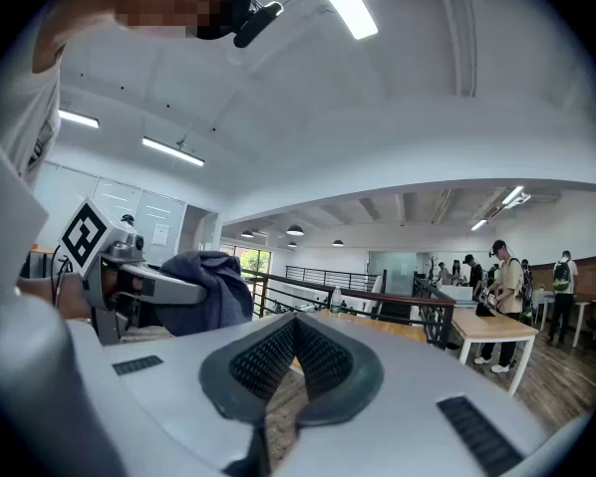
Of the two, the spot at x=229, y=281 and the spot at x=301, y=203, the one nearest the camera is the spot at x=229, y=281.
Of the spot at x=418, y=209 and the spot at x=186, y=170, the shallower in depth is the spot at x=186, y=170.
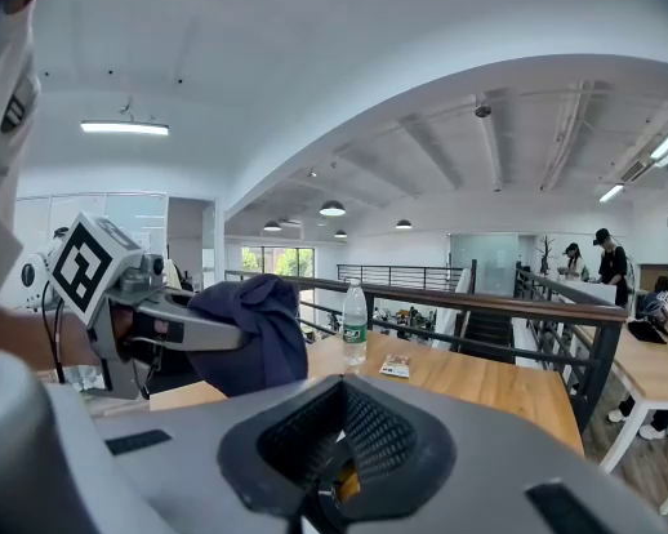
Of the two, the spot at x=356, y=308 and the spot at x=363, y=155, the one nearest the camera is the spot at x=356, y=308.
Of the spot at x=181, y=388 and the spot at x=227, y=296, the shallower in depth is the spot at x=227, y=296.
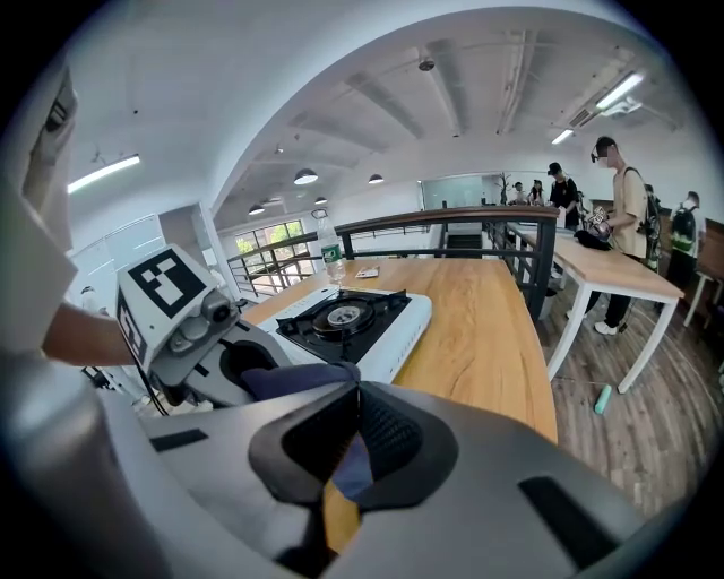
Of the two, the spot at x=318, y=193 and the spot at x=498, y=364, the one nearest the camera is the spot at x=498, y=364.
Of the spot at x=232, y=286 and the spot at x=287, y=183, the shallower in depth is the spot at x=232, y=286.
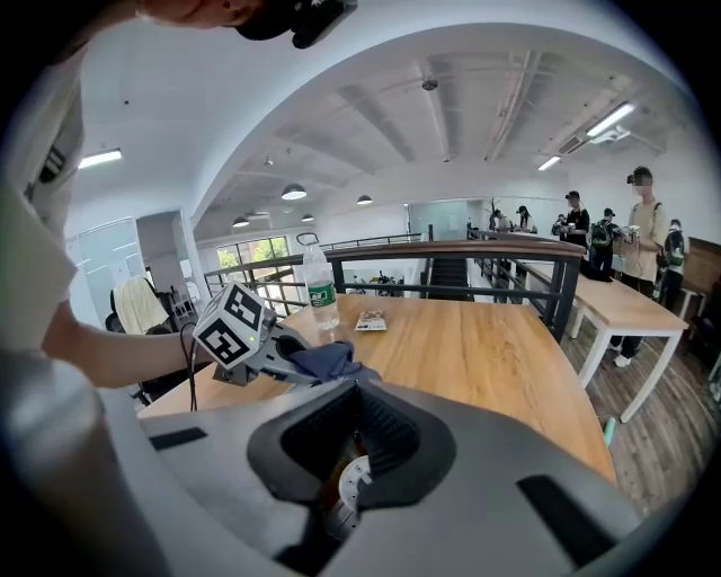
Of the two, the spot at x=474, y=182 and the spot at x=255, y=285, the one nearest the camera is the spot at x=255, y=285.
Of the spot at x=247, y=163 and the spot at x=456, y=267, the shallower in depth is the spot at x=247, y=163.
